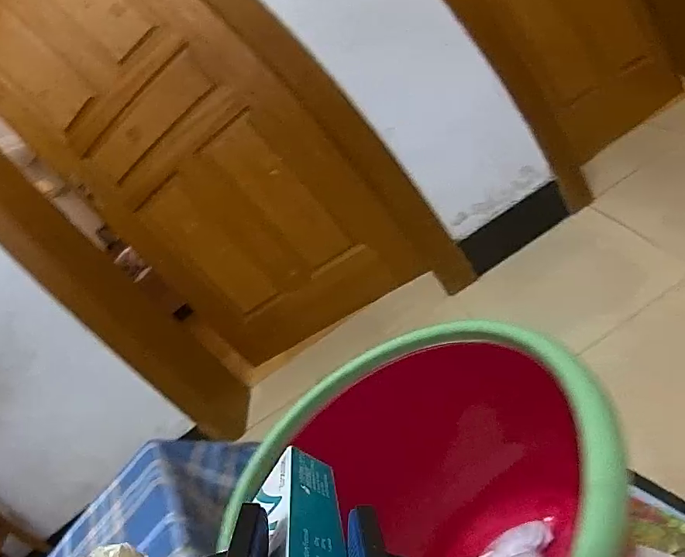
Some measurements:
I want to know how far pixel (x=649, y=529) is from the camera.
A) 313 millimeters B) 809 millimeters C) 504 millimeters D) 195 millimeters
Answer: A
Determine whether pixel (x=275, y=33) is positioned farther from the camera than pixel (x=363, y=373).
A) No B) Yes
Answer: B
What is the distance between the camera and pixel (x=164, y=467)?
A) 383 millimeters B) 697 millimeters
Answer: A
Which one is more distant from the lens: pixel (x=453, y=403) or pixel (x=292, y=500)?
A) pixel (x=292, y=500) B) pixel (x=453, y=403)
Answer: B
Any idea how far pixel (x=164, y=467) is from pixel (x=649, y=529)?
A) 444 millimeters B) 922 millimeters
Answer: A
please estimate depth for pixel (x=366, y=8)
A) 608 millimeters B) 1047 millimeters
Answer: B
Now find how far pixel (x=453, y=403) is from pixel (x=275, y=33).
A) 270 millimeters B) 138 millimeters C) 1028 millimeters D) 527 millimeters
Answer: C
